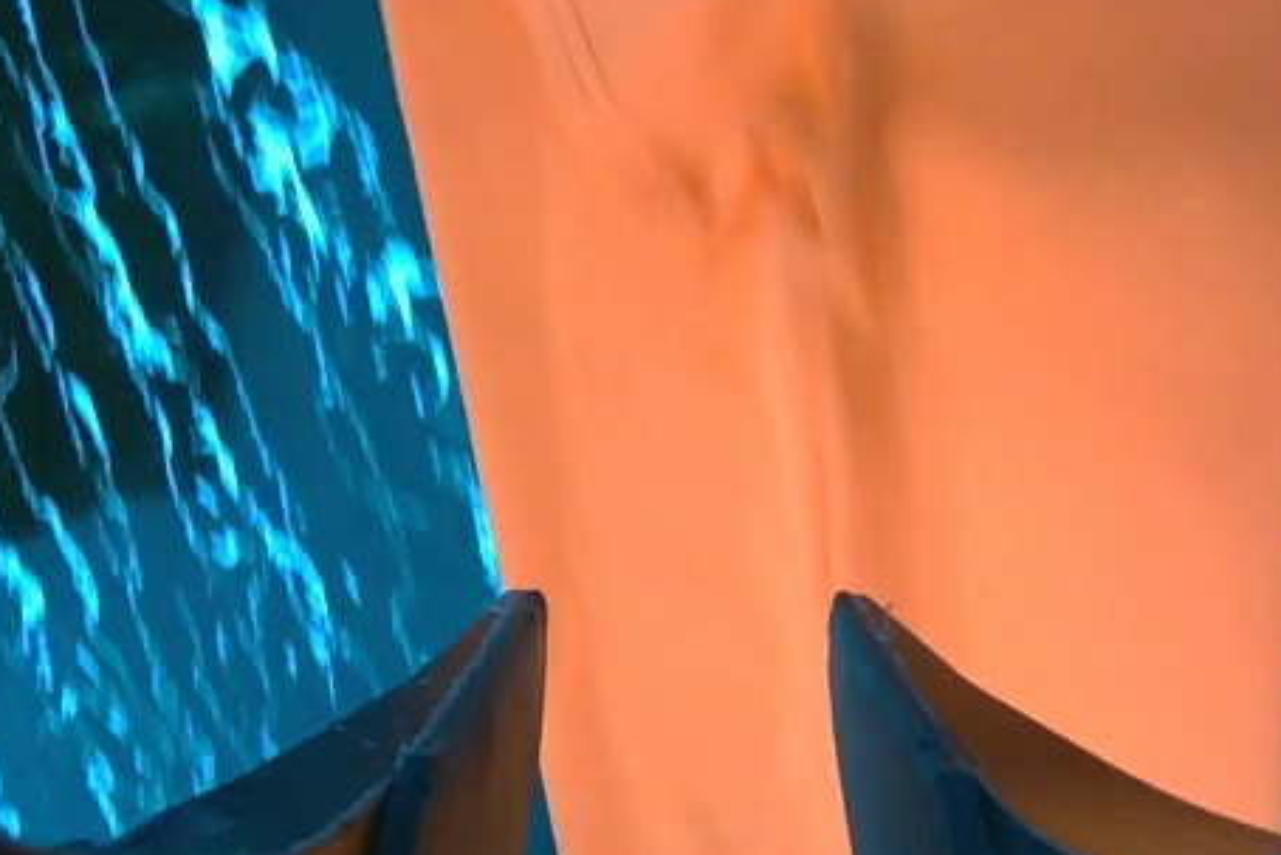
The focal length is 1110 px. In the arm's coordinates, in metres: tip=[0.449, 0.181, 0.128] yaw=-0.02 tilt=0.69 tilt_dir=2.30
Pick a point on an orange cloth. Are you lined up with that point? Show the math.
Orange cloth: at (890, 145)
Where the gripper would land if lowered vertically: (940, 393)
Error right in the image: about -0.012 m
Error up in the image: about 0.052 m
Image right, in the arm's axes = (cos(yaw), sin(yaw)) = (cos(-0.02), sin(-0.02)) = (1.000, -0.020)
Image up, in the arm's axes = (-sin(yaw), cos(yaw)) = (0.020, 1.000)
Move = error right * image right + error up * image up = -0.012 * (1.000, -0.020) + 0.052 * (0.020, 1.000) = (-0.011, 0.052) m
Goal = tip + move = (0.449, 0.181) + (-0.011, 0.052) = (0.438, 0.233) m
Distance to move = sqrt((-0.011)^2 + 0.052^2) = 0.053 m
Lined up (within 0.02 m)? 0.053 >= 0.02, so no
